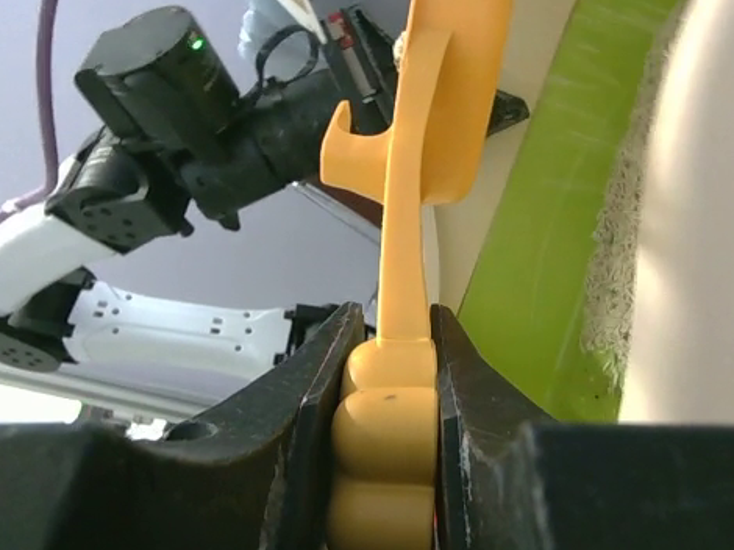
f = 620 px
The green wall at 562,214 appears at a camera distance of 38.6 cm.
The surface at 108,364 appears at a camera distance of 82.8 cm.
The handle at 406,260 appears at a camera distance of 12.9 cm.
The surface at 586,221 appears at a camera distance of 38.8 cm.
The surface at 408,458 appears at a camera distance of 9.5 cm.
